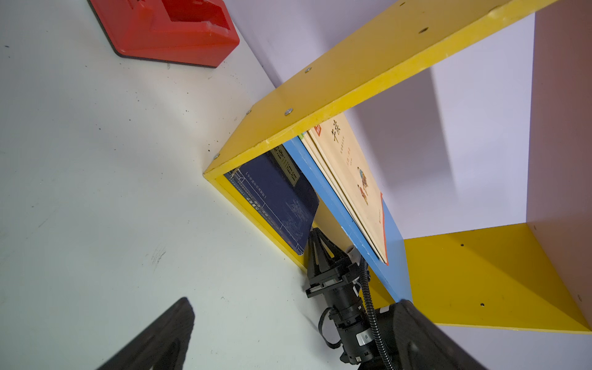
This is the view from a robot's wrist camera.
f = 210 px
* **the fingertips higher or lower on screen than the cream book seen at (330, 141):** lower
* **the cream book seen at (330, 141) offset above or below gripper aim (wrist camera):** up by 1.7 centimetres
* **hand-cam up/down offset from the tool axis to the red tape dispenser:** up by 13.2 centimetres
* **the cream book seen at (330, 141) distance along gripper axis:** 20.6 centimetres
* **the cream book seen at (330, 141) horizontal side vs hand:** right
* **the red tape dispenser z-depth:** 23.7 centimetres
